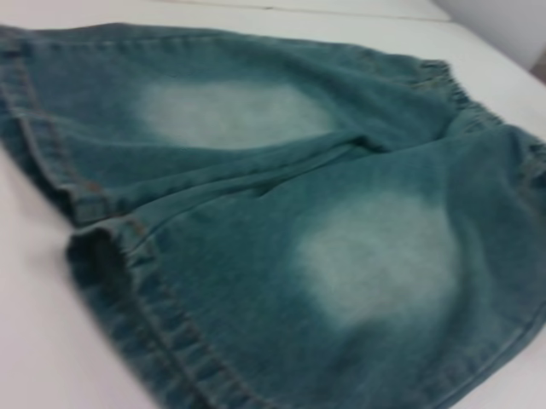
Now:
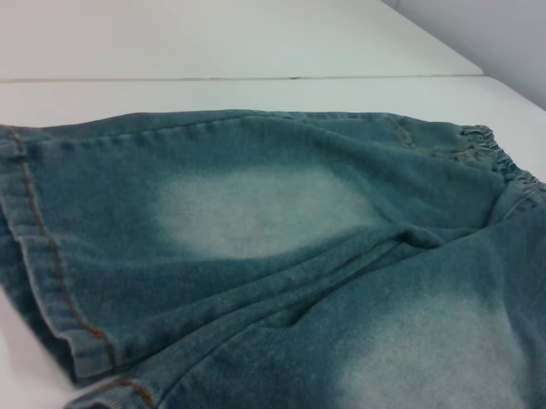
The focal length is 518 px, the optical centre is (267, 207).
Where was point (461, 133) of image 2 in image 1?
[421, 66]
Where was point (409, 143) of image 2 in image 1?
[373, 72]
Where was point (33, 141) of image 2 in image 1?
[25, 40]
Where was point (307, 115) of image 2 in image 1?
[279, 40]
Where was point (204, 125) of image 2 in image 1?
[180, 40]
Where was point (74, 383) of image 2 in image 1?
[74, 225]
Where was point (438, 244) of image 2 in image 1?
[390, 150]
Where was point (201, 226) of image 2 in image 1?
[180, 123]
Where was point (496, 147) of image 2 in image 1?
[452, 81]
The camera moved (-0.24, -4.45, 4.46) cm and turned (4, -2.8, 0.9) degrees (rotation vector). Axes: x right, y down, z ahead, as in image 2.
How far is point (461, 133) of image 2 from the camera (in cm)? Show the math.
Same point in image 1: (421, 66)
Lens distortion: small
Corrected for the turn = (421, 66) rotated by (-4, 2.8, -0.9) degrees = (444, 100)
Shift in y = 100 - 133 = -33 px
Pixels from centre = 100 - 207 = -107 px
Depth = (focal length × move down - pixels from centre × move ahead) / shift = (518 × (-4.45) - (-107) × 4.46) / (-33) = (-2305.1 - (-477.22)) / (-33) = -1827.88 / (-33) = 55.4 cm
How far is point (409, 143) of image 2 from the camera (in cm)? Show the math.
Same point in image 1: (373, 72)
Lens distortion: small
Corrected for the turn = (373, 72) rotated by (-4, 2.8, -0.9) degrees = (396, 107)
Shift in y = 107 - 143 = -36 px
Pixels from centre = 107 - 207 = -100 px
Depth = (focal length × move down - pixels from centre × move ahead) / shift = (518 × (-4.45) - (-100) × 4.46) / (-36) = (-2305.1 - (-446)) / (-36) = -1859.1 / (-36) = 51.6 cm
